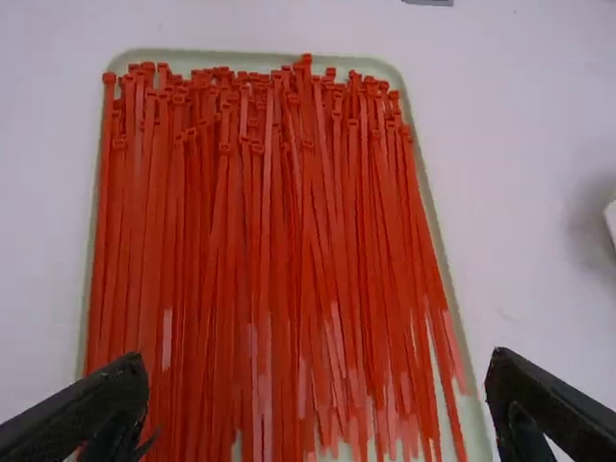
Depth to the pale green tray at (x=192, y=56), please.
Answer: about 33.1 cm
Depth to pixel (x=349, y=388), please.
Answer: about 25.2 cm
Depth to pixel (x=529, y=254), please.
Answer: about 32.5 cm
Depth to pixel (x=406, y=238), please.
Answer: about 30.1 cm
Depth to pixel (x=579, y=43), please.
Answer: about 44.3 cm
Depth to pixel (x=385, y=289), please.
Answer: about 28.1 cm
